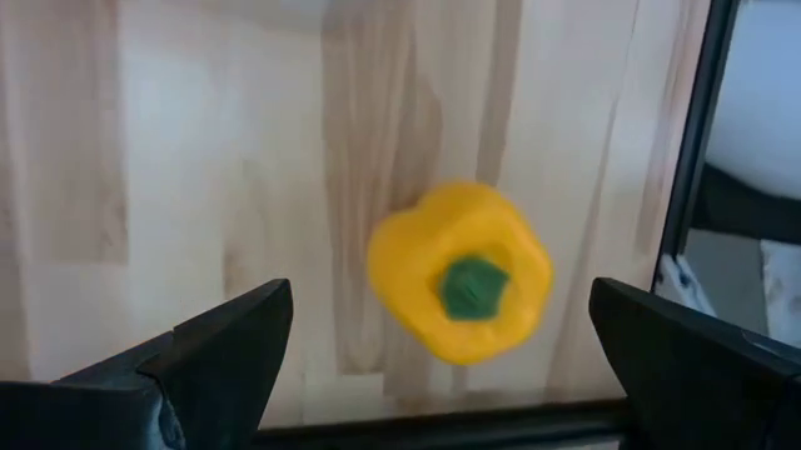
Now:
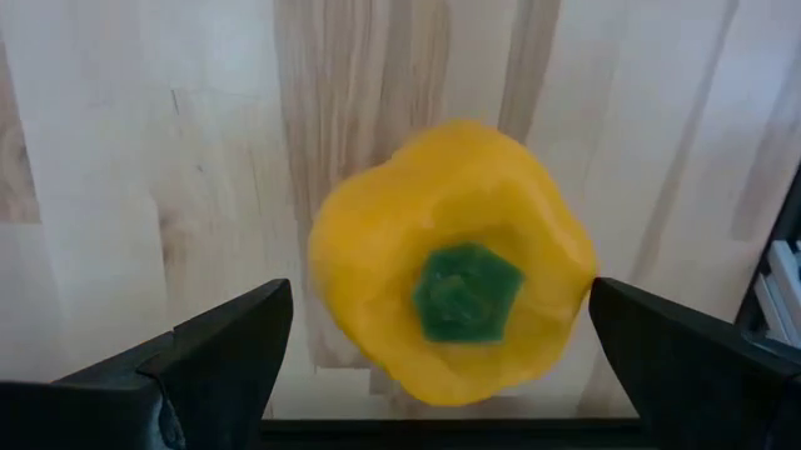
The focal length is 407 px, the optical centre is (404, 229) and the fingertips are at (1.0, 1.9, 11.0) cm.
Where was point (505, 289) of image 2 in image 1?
[498, 283]
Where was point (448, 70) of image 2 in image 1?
[441, 142]
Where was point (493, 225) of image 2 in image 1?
[488, 243]
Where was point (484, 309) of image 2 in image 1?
[486, 295]
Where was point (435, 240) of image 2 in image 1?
[451, 253]
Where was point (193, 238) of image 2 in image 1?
[250, 271]
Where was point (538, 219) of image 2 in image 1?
[519, 235]
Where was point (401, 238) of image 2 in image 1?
[430, 252]
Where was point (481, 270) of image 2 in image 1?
[482, 272]
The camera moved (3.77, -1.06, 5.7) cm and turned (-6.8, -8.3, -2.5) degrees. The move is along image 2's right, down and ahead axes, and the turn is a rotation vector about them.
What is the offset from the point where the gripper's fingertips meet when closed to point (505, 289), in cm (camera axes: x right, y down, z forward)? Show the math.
Same point in image 1: (498, 283)
Lens distortion: small
With the camera's turn undone = (498, 283) rotated by (6.8, 8.3, 2.5) degrees = (560, 241)
Disparity in x = 560 - 505 = 55 px
Pixels from centre = 560 - 404 = 156 px
Depth = (focal length * move right - pixels from centre * move ahead) / disparity = (407 * 3.77 - 156 * 5.7) / 55 = (1534.39 - 889.2) / 55 = 645.19 / 55 = 11.7 cm
Right of the camera = (x - centre x) * depth / focal length = (505 - 404) * 11.7 / 407 = 2.9 cm
Down from the camera = (y - centre y) * depth / focal length = (289 - 229) * 11.7 / 407 = 1.7 cm
From the fingertips = (right, down, depth) - fingertips = (2.9, 1.7, 11.7) - (1.0, 1.9, 11.0) = (1.9, -0.2, 0.7) cm
Would closing now pinch that exact spot? maybe
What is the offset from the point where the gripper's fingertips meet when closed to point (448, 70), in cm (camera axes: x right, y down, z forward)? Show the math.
Same point in image 1: (441, 142)
Lens distortion: small
With the camera's turn undone = (441, 142) rotated by (6.8, 8.3, 2.5) degrees = (509, 90)
Disparity in x = 509 - 448 = 61 px
Pixels from centre = 509 - 404 = 105 px
Depth = (focal length * move right - pixels from centre * move ahead) / disparity = (407 * 3.77 - 105 * 5.7) / 61 = (1534.39 - 598.5) / 61 = 935.89 / 61 = 15.3 cm
Right of the camera = (x - centre x) * depth / focal length = (448 - 404) * 15.3 / 407 = 1.7 cm
Down from the camera = (y - centre y) * depth / focal length = (70 - 229) * 15.3 / 407 = -6.0 cm
From the fingertips = (right, down, depth) - fingertips = (1.7, -6.0, 15.3) - (1.0, 1.9, 11.0) = (0.7, -7.9, 4.3) cm
Would closing now pinch that exact spot? no
